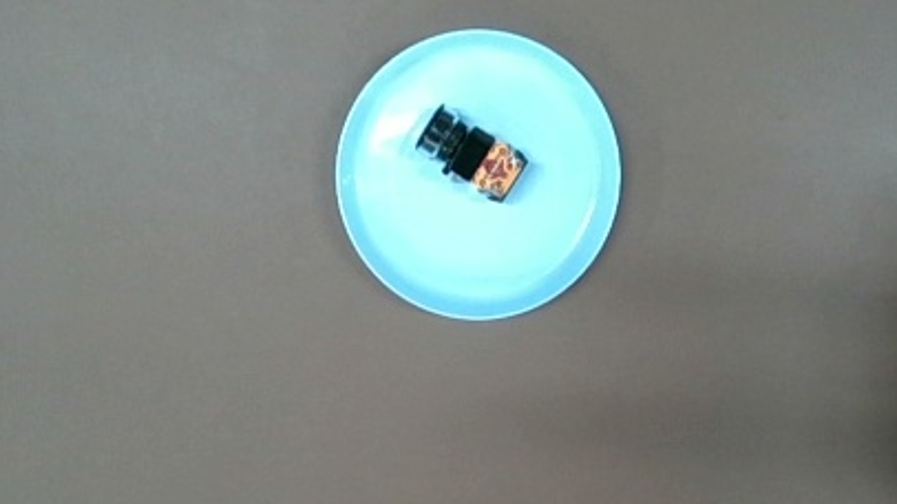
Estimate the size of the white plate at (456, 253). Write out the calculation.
Real size ≈ 18.5 cm
Edge pixels: (478, 32), (478, 319)
Size in the image = 319 - 32 = 287 px
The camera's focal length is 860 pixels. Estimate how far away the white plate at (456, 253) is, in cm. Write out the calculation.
Depth = focal length * real size / size in the image = 860 * 18.5 / 287 = 55.4 cm
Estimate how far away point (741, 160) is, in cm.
57.7
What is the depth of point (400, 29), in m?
0.558
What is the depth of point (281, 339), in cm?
59.8
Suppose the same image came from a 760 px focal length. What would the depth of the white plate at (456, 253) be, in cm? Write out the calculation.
Depth = focal length * real size / size in the image = 760 * 18.5 / 287 = 49.0 cm
